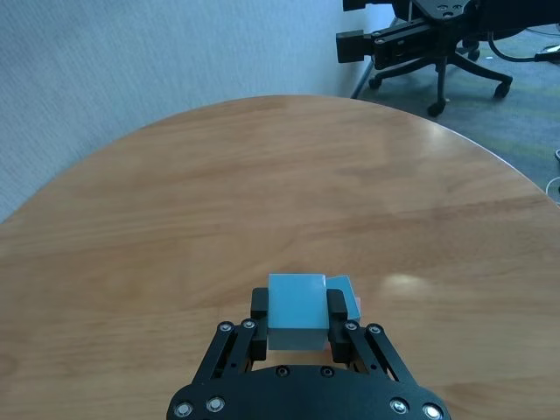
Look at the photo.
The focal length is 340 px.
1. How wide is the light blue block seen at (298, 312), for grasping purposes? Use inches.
1.1
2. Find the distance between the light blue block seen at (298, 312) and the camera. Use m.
0.166
